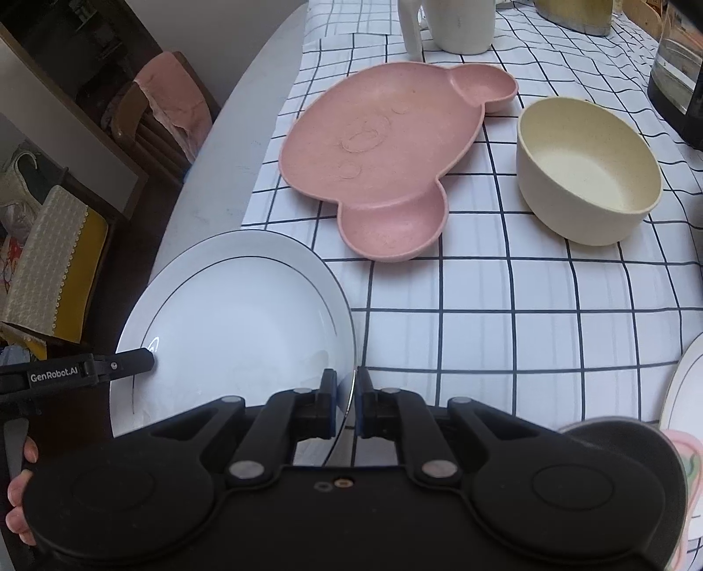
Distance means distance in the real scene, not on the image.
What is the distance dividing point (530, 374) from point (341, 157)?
231mm

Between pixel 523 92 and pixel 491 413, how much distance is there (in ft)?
1.10

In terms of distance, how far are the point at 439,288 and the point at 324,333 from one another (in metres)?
0.09

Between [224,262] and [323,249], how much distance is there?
77 mm

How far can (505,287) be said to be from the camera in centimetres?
19.9

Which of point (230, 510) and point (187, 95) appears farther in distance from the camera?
point (187, 95)

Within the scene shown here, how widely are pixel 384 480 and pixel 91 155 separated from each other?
212.6 centimetres

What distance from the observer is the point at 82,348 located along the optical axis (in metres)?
1.26

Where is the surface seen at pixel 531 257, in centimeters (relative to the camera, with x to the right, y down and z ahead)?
(12.9, -2.8, 19.9)

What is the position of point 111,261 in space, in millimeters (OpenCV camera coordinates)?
(-1354, -208, 1529)

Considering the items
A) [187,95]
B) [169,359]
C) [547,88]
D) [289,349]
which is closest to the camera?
[289,349]

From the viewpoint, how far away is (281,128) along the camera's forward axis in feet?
1.07

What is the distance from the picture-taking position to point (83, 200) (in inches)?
49.31

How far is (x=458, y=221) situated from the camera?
0.739 feet

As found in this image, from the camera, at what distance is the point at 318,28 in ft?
1.23

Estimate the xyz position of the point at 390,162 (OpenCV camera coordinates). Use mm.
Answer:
(38, -115, 259)

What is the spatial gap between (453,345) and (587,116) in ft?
0.69

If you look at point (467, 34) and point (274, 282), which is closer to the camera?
point (274, 282)

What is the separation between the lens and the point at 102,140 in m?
1.39

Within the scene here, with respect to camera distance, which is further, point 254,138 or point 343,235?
point 254,138

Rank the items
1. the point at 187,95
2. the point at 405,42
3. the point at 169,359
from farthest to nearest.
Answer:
the point at 187,95 → the point at 405,42 → the point at 169,359

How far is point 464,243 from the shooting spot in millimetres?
218

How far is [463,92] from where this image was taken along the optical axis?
0.833 feet
